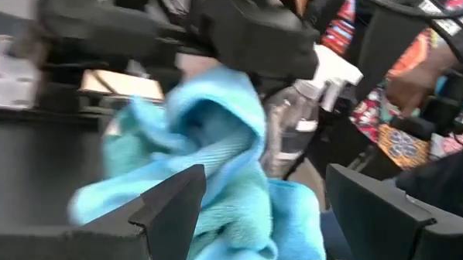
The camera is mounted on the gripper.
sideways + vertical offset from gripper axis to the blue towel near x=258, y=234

0.3cm right, then 7.9cm down.

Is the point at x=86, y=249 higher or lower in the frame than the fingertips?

Lower.

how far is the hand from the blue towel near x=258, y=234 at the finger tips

9.6cm.

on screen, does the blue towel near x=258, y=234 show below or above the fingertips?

Below.

